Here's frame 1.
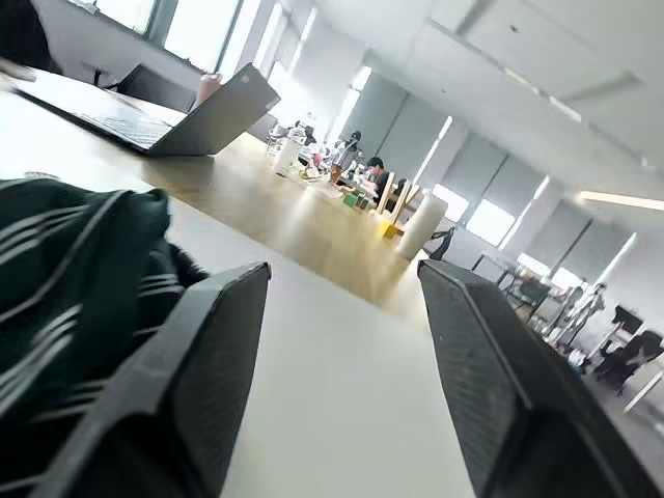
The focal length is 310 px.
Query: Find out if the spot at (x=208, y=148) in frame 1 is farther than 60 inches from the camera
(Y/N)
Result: N.
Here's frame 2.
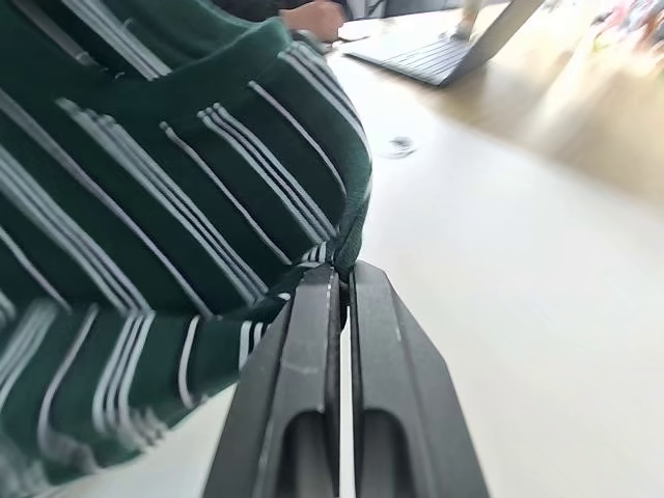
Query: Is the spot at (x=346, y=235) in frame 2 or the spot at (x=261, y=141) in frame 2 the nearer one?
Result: The spot at (x=346, y=235) in frame 2.
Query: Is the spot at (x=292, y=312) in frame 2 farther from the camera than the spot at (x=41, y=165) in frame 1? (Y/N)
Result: N.
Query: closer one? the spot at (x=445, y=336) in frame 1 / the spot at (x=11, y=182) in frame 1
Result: The spot at (x=445, y=336) in frame 1.
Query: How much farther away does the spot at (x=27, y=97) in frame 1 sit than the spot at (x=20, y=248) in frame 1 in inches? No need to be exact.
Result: About 15 inches.
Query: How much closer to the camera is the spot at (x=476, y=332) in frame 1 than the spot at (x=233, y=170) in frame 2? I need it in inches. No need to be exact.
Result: 3 inches.
